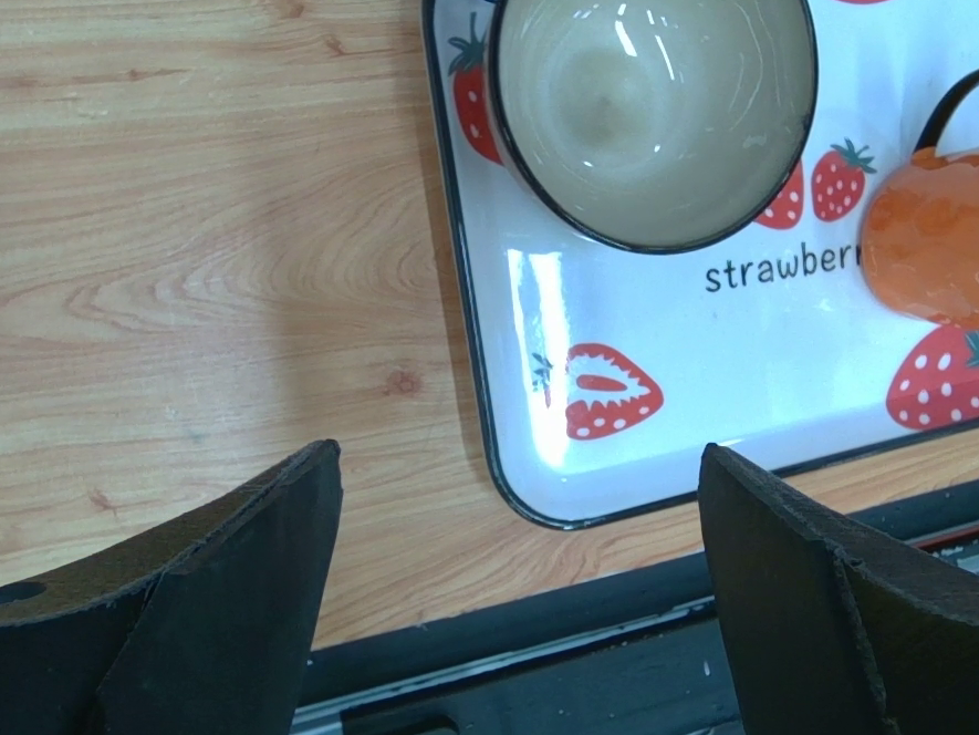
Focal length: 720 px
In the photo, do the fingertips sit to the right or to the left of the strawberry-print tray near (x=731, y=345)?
left
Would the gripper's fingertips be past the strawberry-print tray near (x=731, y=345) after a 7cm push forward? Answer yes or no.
No
